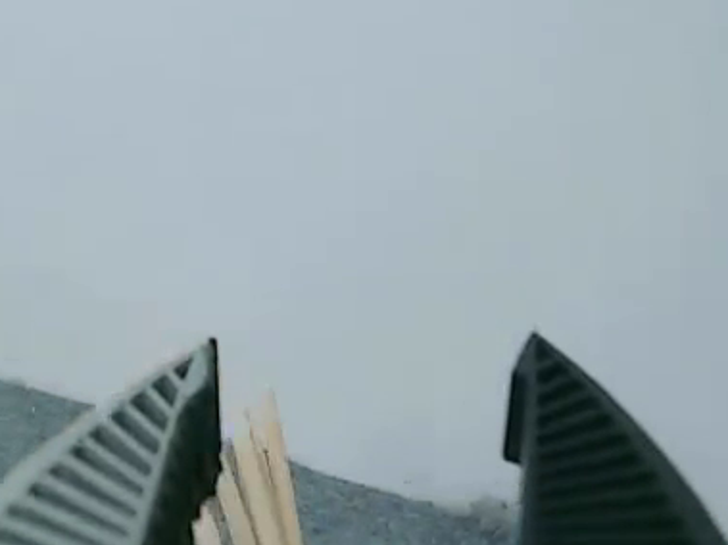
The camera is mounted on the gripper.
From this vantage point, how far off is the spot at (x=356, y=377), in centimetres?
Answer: 53.1 cm
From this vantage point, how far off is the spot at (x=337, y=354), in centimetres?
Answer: 52.6 cm
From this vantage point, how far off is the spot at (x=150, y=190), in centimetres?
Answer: 50.3 cm
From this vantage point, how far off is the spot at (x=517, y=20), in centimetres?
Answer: 43.6 cm
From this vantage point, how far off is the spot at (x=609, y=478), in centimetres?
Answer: 9.8 cm
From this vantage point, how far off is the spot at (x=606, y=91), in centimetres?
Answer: 44.4 cm
